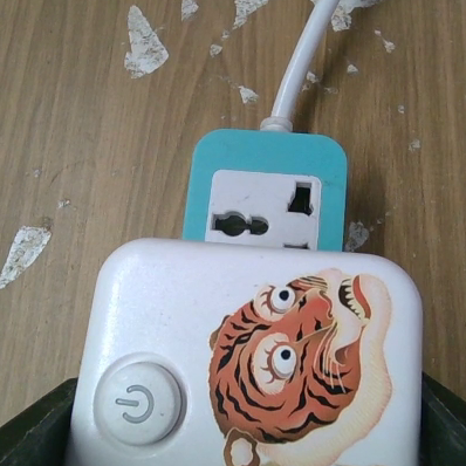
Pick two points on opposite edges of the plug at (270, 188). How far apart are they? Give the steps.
Actual size ≈ 4.7 cm
Edges: (190, 183), (344, 194)
Size in the image = √((344 - 190)² + (194 - 183)²) = 154 px
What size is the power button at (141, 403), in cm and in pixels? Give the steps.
Actual size ≈ 1.4 cm
Edges: (94, 403), (180, 403)
Size in the image = 180 - 94 = 86 px
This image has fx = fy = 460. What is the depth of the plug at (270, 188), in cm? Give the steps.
Depth = focal length × actual size / size in the image = 460 × 4.7 / 154 = 14.0 cm
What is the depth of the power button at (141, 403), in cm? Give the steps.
Depth = focal length × actual size / size in the image = 460 × 1.4 / 86 = 7.5 cm
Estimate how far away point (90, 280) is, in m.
0.170
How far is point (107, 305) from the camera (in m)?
0.077
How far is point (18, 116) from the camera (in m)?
0.188
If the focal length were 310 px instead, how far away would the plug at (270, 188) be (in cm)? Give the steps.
Depth = focal length × actual size / size in the image = 310 × 4.7 / 154 = 9.5 cm
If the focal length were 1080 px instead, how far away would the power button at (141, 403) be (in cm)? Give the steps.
Depth = focal length × actual size / size in the image = 1080 × 1.4 / 86 = 17.6 cm
